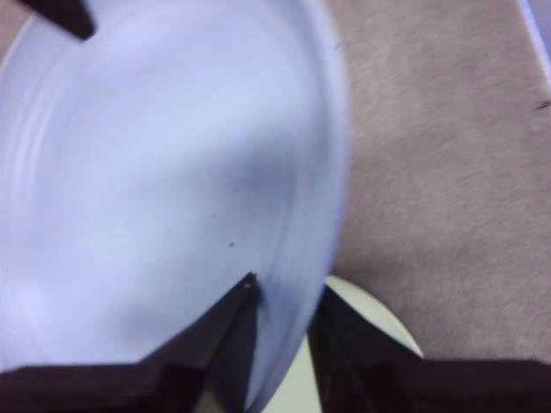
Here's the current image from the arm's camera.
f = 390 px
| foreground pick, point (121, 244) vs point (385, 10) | point (121, 244) |
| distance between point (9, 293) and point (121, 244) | 56 millimeters |
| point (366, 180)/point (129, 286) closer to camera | point (129, 286) |
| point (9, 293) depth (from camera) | 173 millimeters |
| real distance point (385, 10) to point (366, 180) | 132 millimeters |
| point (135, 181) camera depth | 167 millimeters |
